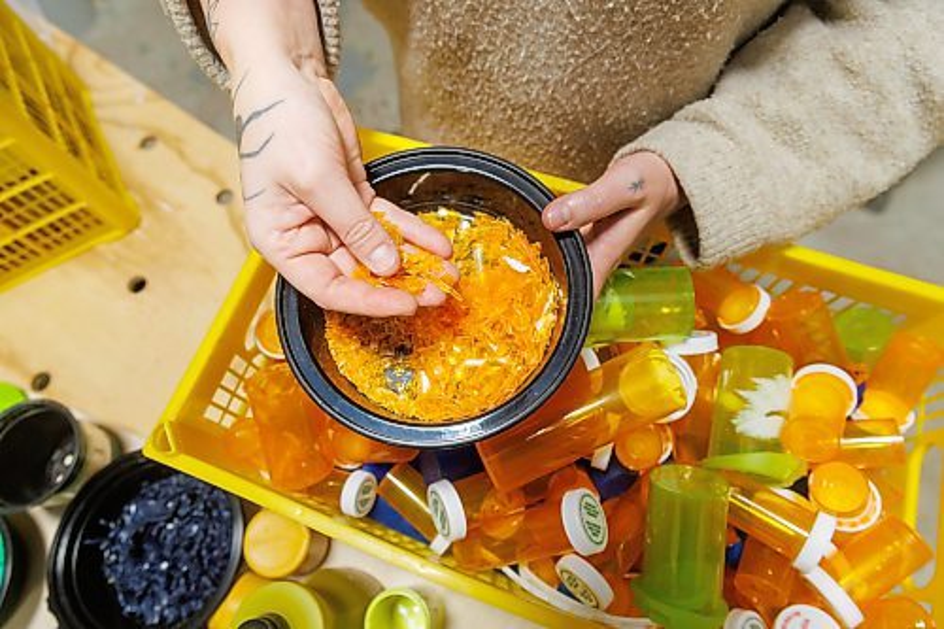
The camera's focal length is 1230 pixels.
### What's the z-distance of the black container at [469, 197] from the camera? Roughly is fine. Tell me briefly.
The camera is 75 centimeters from the black container at [469, 197].

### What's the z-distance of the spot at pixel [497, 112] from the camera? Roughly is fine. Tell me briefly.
The camera is 79 centimeters from the spot at pixel [497, 112].

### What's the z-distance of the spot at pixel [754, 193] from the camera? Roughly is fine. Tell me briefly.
The camera is 73 centimeters from the spot at pixel [754, 193].

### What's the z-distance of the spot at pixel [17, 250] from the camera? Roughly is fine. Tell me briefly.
The camera is 93 centimeters from the spot at pixel [17, 250].

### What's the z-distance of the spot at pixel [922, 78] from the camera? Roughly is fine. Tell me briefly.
The camera is 73 centimeters from the spot at pixel [922, 78].

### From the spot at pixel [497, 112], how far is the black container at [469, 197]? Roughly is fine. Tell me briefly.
My estimate is 7 centimeters.

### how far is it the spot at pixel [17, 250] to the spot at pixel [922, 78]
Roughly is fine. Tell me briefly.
Approximately 65 centimeters.

